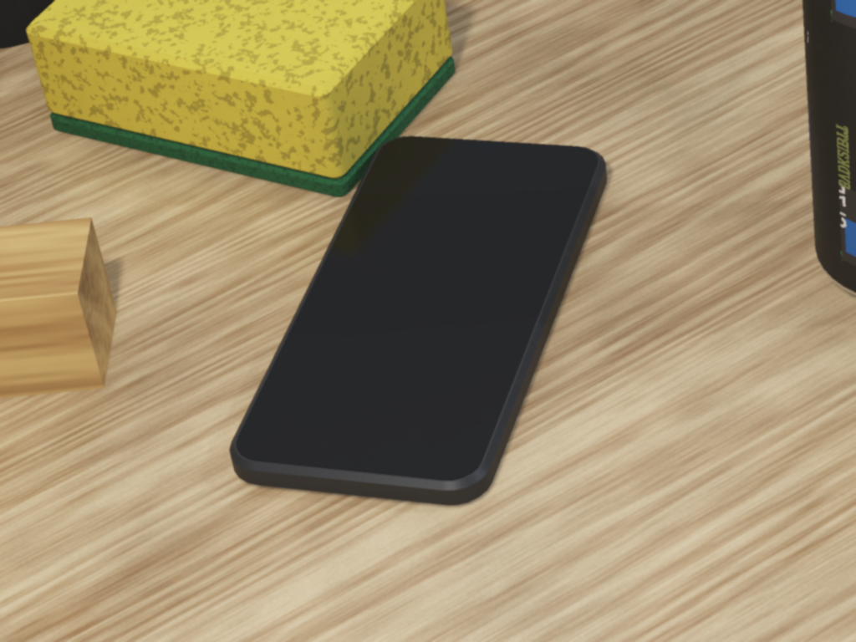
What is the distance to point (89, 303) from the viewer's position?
0.68 metres

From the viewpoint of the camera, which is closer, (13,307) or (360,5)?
(13,307)

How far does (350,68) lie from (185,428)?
12.0cm

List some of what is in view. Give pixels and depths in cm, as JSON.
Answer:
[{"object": "phone", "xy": [423, 322], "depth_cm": 68.2}]

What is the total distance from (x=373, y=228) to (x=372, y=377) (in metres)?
0.06

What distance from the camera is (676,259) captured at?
2.299 ft

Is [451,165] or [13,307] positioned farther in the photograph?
[451,165]

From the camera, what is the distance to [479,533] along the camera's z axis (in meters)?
0.63

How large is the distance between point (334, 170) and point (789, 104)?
13.3 cm

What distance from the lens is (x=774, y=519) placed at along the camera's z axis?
24.39 inches

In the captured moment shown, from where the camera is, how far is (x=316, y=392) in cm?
66.6

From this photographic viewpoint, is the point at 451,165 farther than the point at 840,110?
Yes

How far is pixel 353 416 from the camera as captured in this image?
656 mm

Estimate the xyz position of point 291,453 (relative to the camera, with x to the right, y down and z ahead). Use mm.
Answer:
(-34, 33, 649)

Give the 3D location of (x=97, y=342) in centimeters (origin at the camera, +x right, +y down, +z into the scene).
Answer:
(-8.8, 0.6, 68.9)

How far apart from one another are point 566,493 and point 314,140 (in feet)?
0.49

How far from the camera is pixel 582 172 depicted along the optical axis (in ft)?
2.37

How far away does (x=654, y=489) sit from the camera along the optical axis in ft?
2.08
